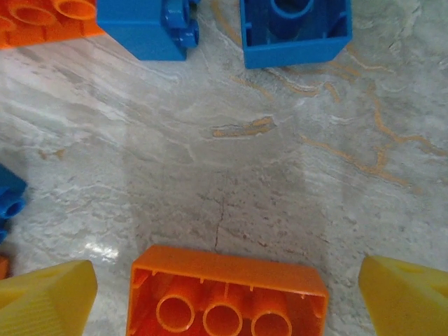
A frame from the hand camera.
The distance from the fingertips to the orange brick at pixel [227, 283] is 4 millimetres.
